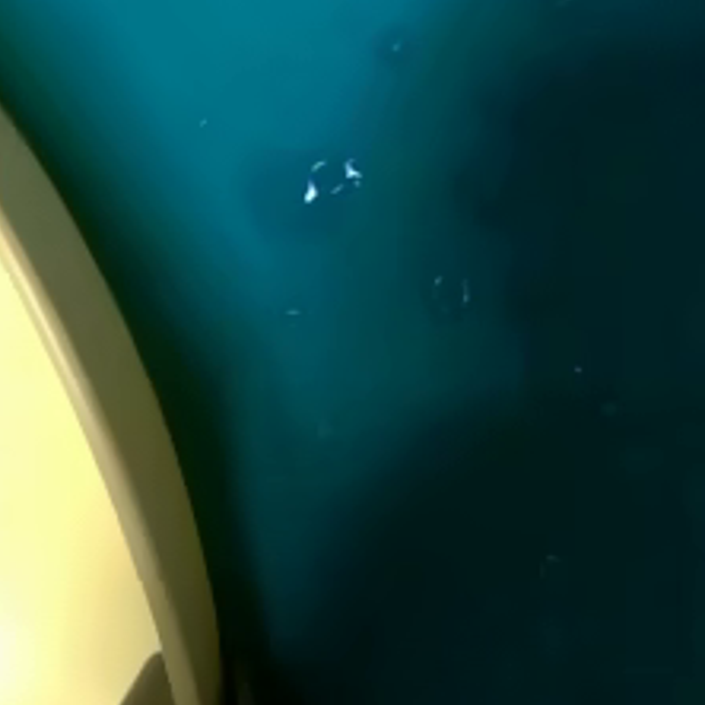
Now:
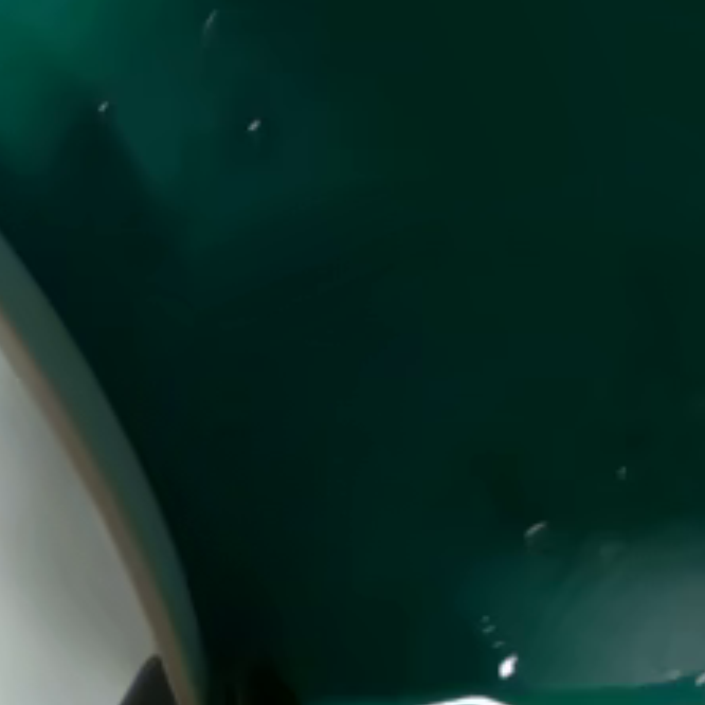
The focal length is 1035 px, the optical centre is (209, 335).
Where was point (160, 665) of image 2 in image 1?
on the gripper
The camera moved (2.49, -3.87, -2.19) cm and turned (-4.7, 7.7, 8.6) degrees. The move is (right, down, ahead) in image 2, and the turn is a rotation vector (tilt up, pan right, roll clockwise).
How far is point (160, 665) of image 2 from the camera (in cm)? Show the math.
Match in image 1: it moves with the camera, so can't triangulate
Depth by eye ≈ 8.9 cm
